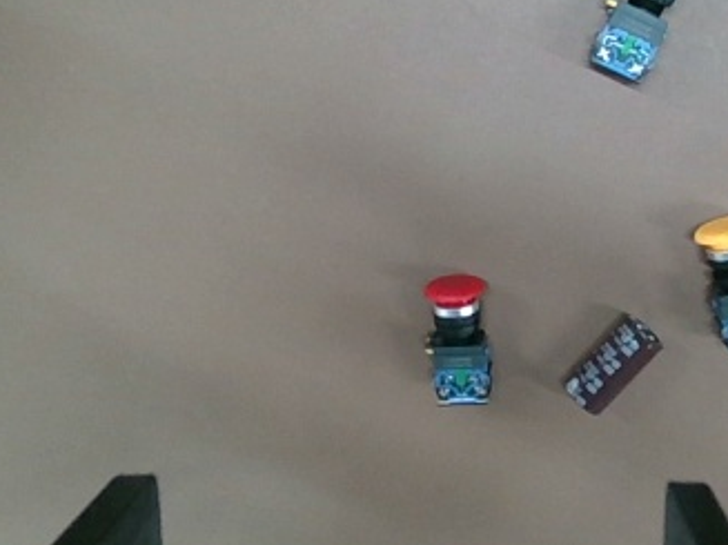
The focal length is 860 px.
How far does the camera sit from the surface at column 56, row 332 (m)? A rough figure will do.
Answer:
~0.63 meters
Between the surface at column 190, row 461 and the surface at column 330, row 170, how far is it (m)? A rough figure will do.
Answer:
~0.23 meters
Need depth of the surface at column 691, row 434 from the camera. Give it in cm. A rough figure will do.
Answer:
~55 centimeters
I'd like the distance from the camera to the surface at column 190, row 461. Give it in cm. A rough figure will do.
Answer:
~63 centimeters
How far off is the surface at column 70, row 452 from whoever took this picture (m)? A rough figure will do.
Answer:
~0.65 meters
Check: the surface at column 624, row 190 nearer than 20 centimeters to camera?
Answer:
no
